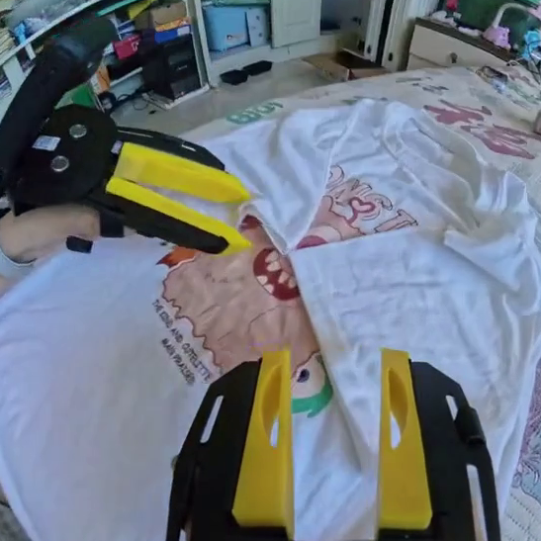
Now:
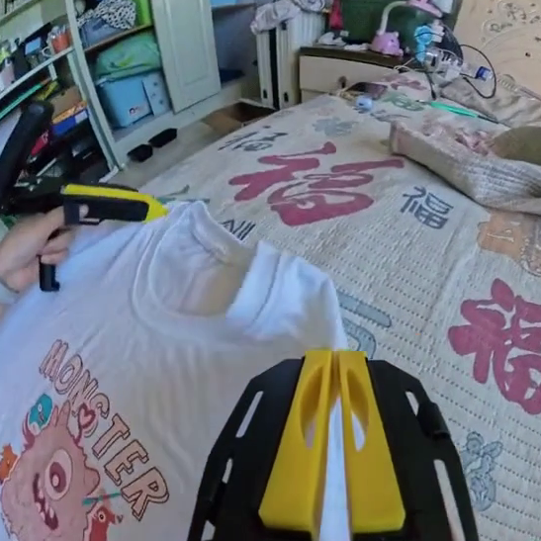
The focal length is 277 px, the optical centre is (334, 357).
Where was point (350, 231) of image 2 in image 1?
[527, 169]
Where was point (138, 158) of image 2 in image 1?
[231, 81]
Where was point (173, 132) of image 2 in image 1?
[268, 64]
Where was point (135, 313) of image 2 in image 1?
[395, 159]
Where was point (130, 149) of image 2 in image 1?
[223, 72]
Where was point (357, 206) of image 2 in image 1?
[525, 156]
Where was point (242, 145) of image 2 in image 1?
[417, 85]
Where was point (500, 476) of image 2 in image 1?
out of view
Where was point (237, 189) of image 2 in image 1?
[434, 114]
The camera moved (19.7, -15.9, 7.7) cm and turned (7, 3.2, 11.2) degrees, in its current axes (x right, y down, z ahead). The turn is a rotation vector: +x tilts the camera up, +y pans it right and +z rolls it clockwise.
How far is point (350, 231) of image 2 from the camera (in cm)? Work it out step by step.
Same point in image 1: (527, 169)
Lens distortion: too large to triangulate
Depth ~ 26.8 cm
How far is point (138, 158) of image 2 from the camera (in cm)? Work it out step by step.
Same point in image 1: (231, 81)
Lens distortion: too large to triangulate
Depth ~ 115.2 cm
